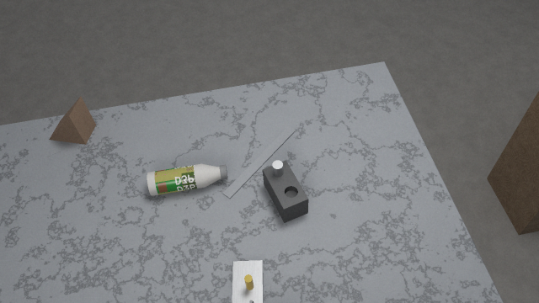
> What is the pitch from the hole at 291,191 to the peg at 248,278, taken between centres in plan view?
0.184 m.
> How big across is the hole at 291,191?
0.026 m.
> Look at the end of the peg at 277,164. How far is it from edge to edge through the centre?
0.021 m.
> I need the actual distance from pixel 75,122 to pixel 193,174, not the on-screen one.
0.293 m.
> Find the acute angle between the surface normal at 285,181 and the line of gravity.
0°.
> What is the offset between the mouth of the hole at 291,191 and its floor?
0.016 m.
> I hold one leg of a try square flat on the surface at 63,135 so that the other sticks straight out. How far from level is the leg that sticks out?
0°.
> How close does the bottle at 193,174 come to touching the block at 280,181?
0.073 m.
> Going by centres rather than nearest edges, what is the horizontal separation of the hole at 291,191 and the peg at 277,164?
0.051 m.
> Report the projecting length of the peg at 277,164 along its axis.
0.028 m.
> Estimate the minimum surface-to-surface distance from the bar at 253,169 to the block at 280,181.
0.032 m.
